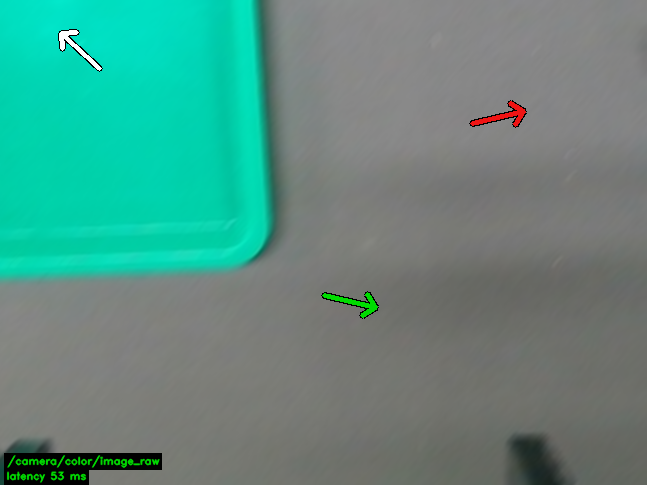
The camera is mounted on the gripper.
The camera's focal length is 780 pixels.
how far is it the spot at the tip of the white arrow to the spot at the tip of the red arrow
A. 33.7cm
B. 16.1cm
A

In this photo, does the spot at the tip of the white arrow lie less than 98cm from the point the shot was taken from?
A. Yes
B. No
A

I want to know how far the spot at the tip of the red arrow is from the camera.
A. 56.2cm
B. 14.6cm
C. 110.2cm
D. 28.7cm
A

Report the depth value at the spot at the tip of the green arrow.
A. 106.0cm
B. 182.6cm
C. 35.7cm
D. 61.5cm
D

